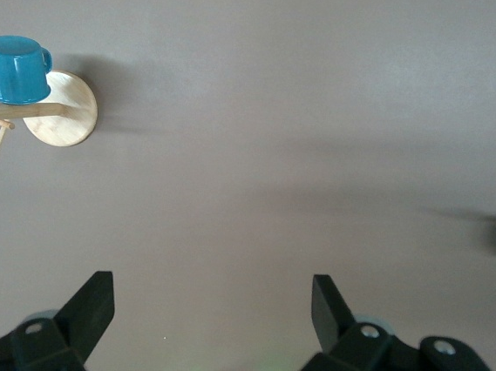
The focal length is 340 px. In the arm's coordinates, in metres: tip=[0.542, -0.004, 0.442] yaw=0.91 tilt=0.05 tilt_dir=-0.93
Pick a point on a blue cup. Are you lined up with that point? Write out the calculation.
Blue cup: at (19, 64)
Where the gripper would land: (232, 165)
Offset right in the image ≈ -0.267 m
Offset up in the image ≈ 0.158 m
Image right, in the arm's axes = (cos(yaw), sin(yaw)) = (cos(0.91), sin(0.91)) = (0.614, 0.790)
Image up, in the arm's axes = (-sin(yaw), cos(yaw)) = (-0.790, 0.614)
Move = offset right × image right + offset up × image up = -0.267 × (0.614, 0.790) + 0.158 × (-0.790, 0.614) = (-0.289, -0.114) m
New position = tip + move = (0.542, -0.004) + (-0.289, -0.114) = (0.253, -0.118) m
Distance to move = √((-0.289)² + (-0.114)²) = 0.311 m
Lined up (within 0.02 m)? 0.311 ≥ 0.02, so no
